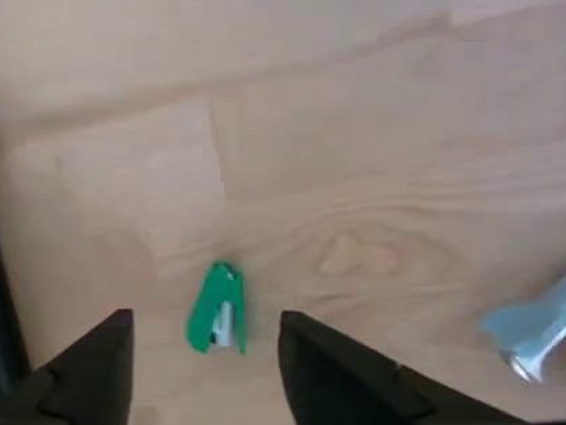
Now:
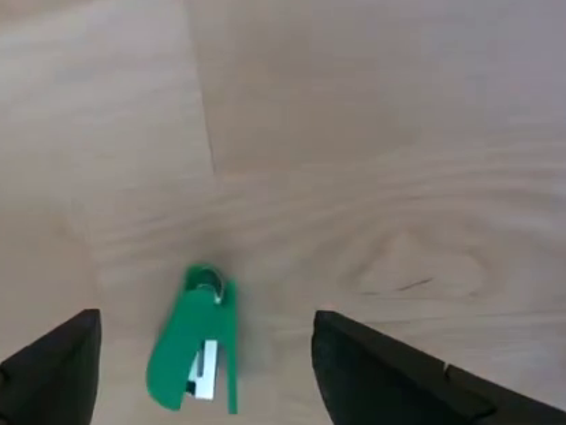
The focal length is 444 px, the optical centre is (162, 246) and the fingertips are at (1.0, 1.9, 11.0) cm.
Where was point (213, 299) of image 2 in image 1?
[228, 278]
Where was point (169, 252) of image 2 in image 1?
[201, 254]
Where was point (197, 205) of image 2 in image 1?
[218, 223]
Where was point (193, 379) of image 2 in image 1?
[215, 331]
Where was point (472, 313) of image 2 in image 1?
[394, 287]
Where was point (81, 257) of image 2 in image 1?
[145, 262]
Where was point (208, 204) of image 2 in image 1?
[224, 223]
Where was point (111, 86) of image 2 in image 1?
[166, 156]
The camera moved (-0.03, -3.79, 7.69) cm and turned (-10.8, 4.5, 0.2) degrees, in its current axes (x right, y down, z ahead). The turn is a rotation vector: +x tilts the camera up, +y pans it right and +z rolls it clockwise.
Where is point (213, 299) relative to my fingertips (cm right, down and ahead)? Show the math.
In image 1: (228, 278)
Lens distortion: small
With the camera's turn undone = (228, 278) rotated by (10.8, -4.5, -0.2) degrees = (193, 194)
Parallax in y = 194 - 299 = -105 px
Pixels from centre = 194 - 246 = -52 px
Depth = (focal length * move down - pixels from centre * move ahead) / parallax = (444 * (-3.79) - (-52) * 7.69) / (-105) = (-1682.76 - (-399.88)) / (-105) = -1282.88 / (-105) = 12.2 cm
Right of the camera = (x - centre x) * depth / focal length = (213 - 162) * 12.2 / 444 = 1.4 cm
Down from the camera = (y - centre y) * depth / focal length = (299 - 246) * 12.2 / 444 = 1.5 cm
From the fingertips = (right, down, depth) - fingertips = (1.4, 1.5, 12.2) - (1.0, 1.9, 11.0) = (0.4, -0.4, 1.2) cm
Between the fingers? maybe
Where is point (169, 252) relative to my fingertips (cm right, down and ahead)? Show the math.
In image 1: (201, 254)
Lens distortion: small
With the camera's turn undone = (201, 254) rotated by (10.8, -4.5, -0.2) degrees = (166, 170)
Parallax in y = 170 - 252 = -82 px
Pixels from centre = 170 - 246 = -76 px
Depth = (focal length * move down - pixels from centre * move ahead) / parallax = (444 * (-3.79) - (-76) * 7.69) / (-82) = (-1682.76 - (-584.44)) / (-82) = -1098.32 / (-82) = 13.4 cm
Right of the camera = (x - centre x) * depth / focal length = (169 - 162) * 13.4 / 444 = 0.2 cm
Down from the camera = (y - centre y) * depth / focal length = (252 - 246) * 13.4 / 444 = 0.2 cm
From the fingertips = (right, down, depth) - fingertips = (0.2, 0.2, 13.4) - (1.0, 1.9, 11.0) = (-0.8, -1.7, 2.4) cm
Between the fingers? no
